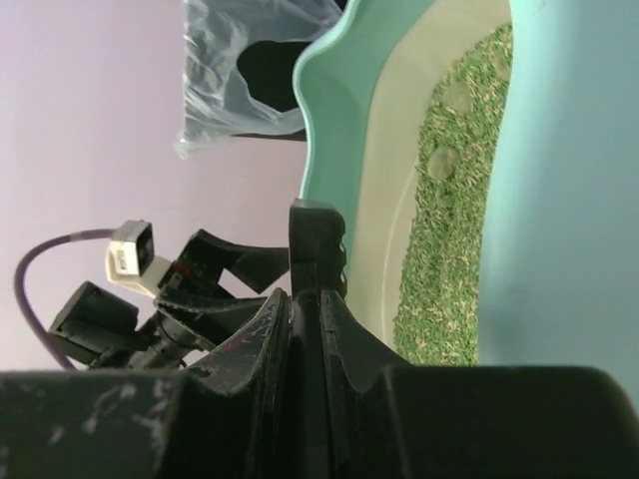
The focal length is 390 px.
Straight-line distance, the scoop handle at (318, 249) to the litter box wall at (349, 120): 9.6 in.
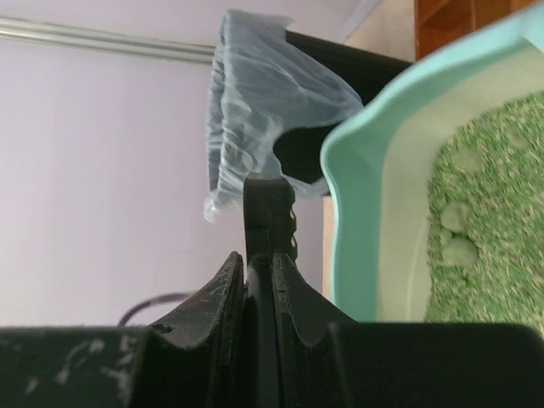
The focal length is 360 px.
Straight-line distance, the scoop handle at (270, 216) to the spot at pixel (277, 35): 10.6 in.
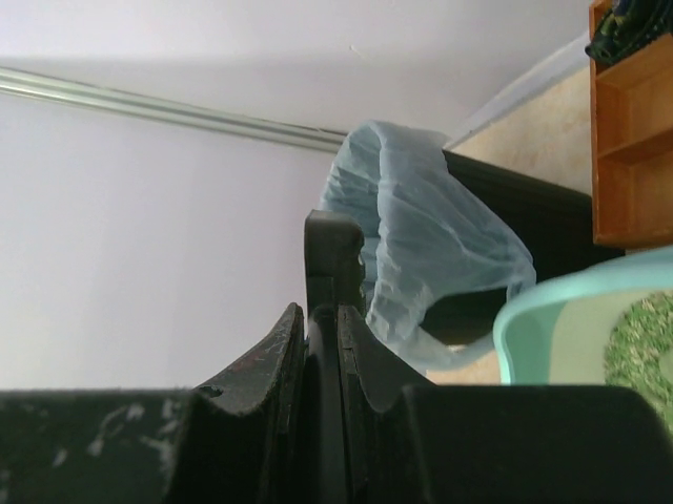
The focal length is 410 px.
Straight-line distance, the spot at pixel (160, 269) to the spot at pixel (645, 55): 27.8 in.
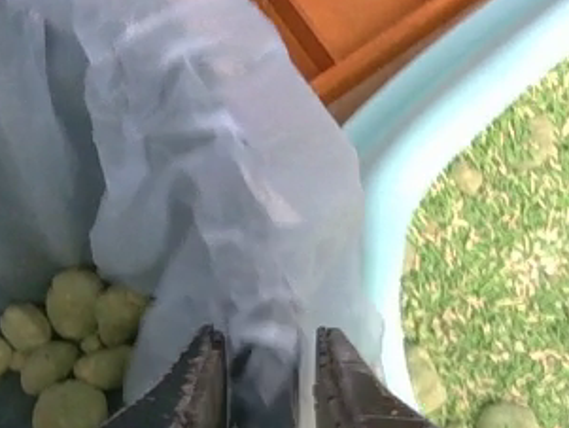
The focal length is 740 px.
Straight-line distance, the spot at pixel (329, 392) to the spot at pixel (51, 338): 8.2 in.
